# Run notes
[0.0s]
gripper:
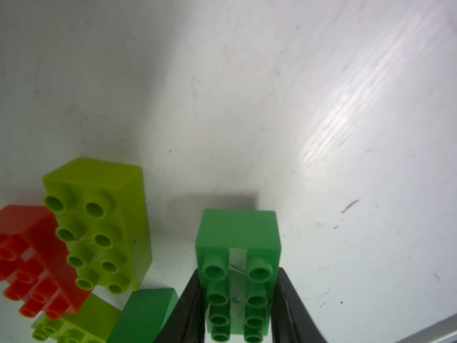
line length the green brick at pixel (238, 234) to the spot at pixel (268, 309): 3.9 cm
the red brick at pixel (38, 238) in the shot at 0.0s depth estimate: 10.6 cm
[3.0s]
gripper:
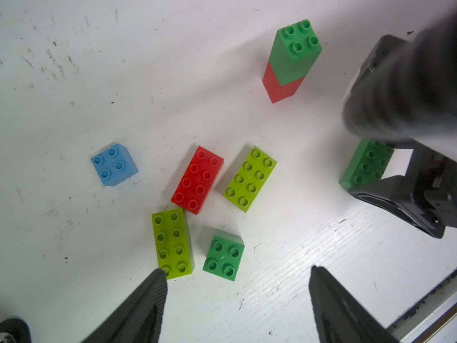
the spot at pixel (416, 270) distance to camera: 21.6 cm
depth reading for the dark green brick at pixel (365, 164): 20.6 cm
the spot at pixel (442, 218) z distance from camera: 13.6 cm
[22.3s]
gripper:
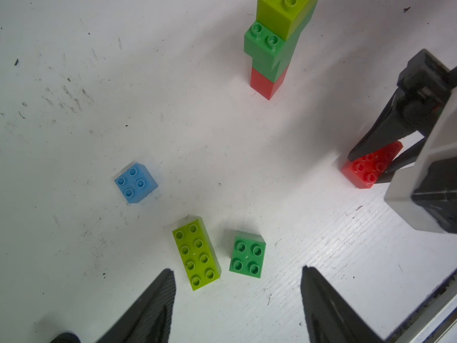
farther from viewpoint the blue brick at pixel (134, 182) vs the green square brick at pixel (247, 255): the blue brick
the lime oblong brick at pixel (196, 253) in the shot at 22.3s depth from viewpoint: 21.3 cm
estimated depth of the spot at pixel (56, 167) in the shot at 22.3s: 25.7 cm
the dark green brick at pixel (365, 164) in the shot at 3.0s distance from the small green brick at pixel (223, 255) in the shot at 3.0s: 17.9 cm
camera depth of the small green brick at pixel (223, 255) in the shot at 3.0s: 18.2 cm
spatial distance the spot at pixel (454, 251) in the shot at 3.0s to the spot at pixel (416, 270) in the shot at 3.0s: 5.7 cm
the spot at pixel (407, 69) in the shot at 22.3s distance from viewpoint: 13.9 cm
